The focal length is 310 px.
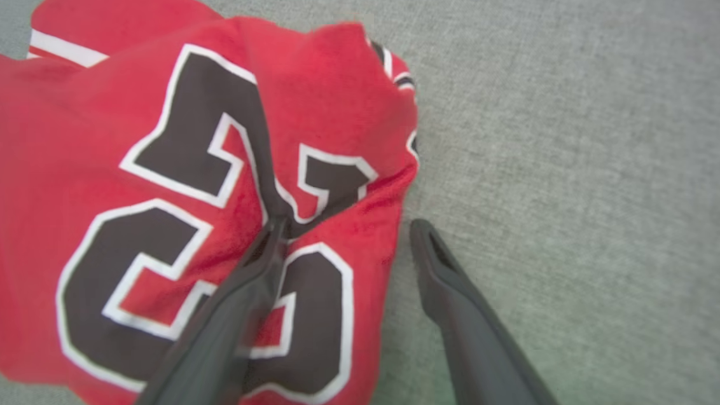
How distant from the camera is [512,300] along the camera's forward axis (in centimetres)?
8.8

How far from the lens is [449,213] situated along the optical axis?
0.322 feet

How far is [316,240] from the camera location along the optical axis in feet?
0.29

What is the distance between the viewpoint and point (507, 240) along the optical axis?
0.09 metres

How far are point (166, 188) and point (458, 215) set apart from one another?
0.279 feet

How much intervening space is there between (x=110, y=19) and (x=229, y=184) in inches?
4.66

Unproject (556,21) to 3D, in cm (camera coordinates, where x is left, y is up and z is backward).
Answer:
(-7.3, 6.8, -11.7)

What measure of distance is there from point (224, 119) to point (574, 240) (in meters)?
0.11

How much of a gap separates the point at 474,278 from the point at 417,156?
0.04 meters

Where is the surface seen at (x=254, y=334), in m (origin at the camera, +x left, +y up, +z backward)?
(0.026, -0.032, -0.074)

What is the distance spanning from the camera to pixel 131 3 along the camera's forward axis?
13.6cm

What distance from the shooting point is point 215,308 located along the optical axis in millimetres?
69

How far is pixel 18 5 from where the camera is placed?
18.5 cm

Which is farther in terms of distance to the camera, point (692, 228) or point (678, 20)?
point (678, 20)

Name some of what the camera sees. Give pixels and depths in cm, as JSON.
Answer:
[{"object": "garment", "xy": [74, 174], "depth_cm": 8.6}]

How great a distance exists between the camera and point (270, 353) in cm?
7.6
